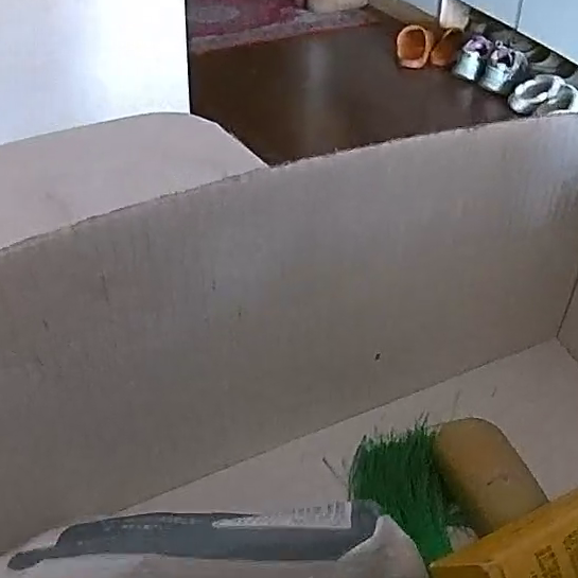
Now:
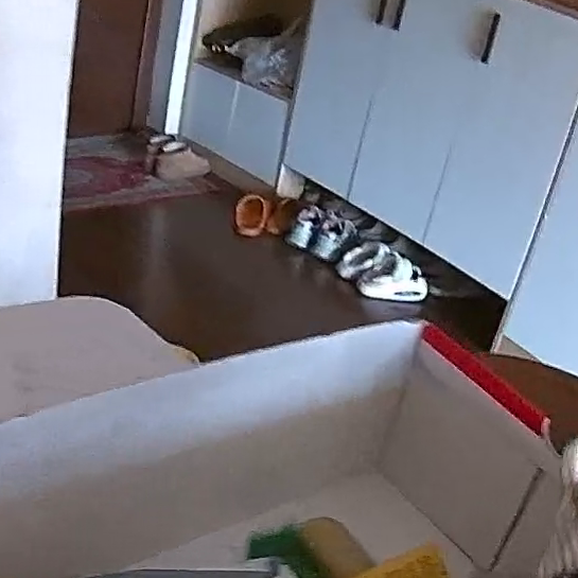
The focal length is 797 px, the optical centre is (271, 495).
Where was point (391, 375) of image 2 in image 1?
[576, 193]
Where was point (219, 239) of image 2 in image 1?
[379, 73]
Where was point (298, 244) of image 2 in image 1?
[466, 76]
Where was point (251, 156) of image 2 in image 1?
out of view
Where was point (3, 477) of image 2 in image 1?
out of view
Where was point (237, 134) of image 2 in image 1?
out of view
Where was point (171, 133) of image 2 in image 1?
out of view
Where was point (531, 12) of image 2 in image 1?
out of view
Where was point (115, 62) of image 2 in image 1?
out of view
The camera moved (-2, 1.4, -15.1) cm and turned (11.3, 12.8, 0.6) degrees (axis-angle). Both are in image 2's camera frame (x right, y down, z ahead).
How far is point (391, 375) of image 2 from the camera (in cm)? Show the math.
Same point in image 1: (576, 193)
Lens distortion: too large to triangulate
Estimated depth ~ 42.9 cm
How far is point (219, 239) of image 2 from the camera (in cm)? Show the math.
Same point in image 1: (379, 73)
Lens distortion: too large to triangulate
Estimated depth ~ 240.3 cm
